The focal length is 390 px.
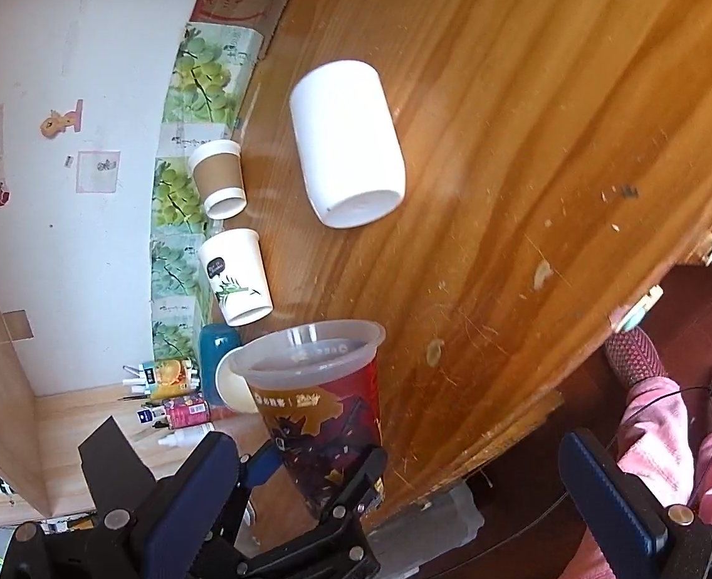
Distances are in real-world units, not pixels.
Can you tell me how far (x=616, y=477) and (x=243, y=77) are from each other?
0.575 meters

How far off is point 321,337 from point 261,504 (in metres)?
0.487

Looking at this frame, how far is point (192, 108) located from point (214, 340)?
13.26 inches

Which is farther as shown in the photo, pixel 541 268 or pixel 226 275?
pixel 226 275

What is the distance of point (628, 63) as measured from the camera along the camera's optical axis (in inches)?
4.33

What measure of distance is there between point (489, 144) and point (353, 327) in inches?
4.95

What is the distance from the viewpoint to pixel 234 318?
1.306ft

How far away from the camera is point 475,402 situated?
0.194m

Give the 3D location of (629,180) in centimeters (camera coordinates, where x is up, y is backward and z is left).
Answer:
(4.6, -12.0, -10.5)

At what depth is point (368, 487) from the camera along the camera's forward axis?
0.183 metres

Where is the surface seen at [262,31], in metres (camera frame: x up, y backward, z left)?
(0.341, -0.420, 0.133)

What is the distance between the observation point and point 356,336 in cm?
21.8

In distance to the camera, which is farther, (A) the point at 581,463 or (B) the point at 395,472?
(B) the point at 395,472

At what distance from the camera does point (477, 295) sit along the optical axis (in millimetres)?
189

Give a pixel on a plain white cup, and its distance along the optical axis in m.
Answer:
(346,143), 0.197 m

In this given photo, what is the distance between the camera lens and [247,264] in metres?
0.383

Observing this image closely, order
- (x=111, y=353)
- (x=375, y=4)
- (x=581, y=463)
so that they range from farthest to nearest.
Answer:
(x=111, y=353) > (x=375, y=4) > (x=581, y=463)

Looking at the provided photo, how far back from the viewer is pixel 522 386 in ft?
0.554
